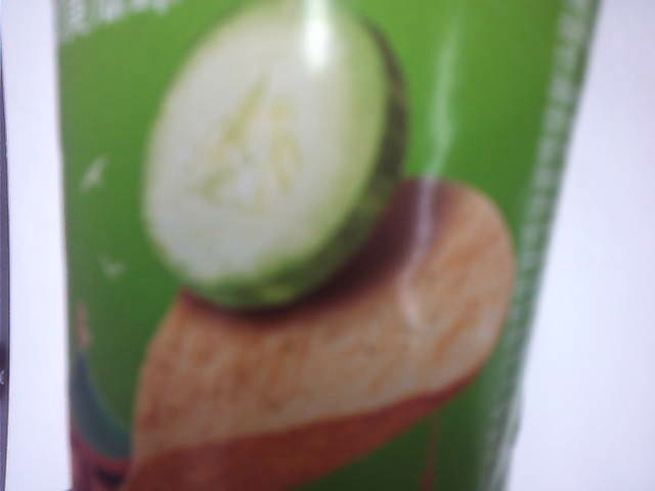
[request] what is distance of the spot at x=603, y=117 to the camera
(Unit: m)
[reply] 0.251 metres
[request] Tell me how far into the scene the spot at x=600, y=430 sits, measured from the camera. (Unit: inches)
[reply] 9.7 inches
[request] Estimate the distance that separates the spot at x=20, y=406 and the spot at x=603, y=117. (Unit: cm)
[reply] 38.3 centimetres
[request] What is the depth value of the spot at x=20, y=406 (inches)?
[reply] 11.5 inches
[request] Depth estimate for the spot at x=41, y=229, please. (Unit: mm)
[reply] 293 millimetres
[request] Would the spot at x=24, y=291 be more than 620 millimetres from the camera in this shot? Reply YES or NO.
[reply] NO
